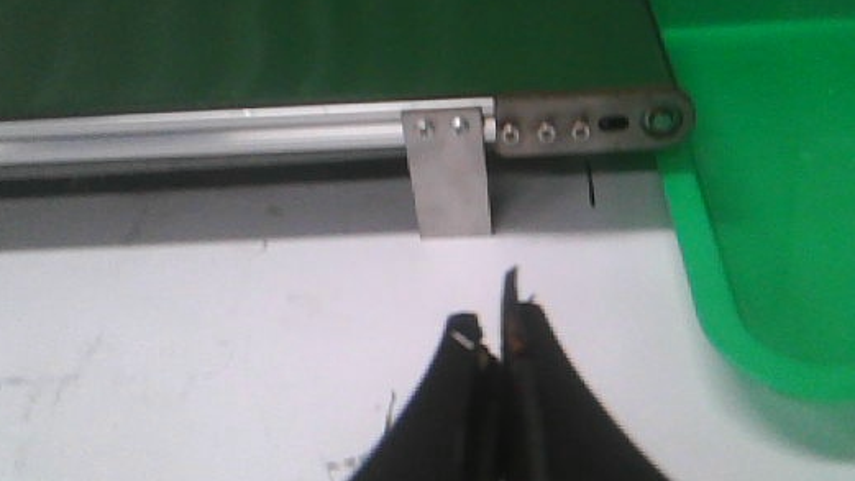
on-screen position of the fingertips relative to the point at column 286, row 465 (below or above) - above
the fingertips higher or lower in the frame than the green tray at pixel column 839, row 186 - lower
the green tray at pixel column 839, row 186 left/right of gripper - right
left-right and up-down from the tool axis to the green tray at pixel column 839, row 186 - 16.1 centimeters to the right; 7.8 centimeters down
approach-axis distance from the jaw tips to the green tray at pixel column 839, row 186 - 25.2 centimeters
